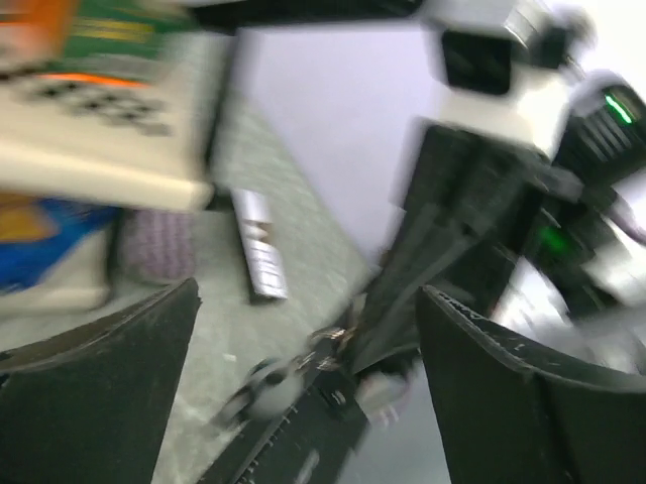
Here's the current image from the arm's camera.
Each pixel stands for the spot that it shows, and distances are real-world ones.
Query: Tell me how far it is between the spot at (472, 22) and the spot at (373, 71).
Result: 643mm.
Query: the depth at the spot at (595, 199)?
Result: 235mm.
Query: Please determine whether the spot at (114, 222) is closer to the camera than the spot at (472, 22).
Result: No.
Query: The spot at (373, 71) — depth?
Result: 765mm.
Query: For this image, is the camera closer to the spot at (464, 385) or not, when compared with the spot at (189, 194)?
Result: Yes.
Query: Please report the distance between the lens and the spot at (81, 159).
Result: 238mm.
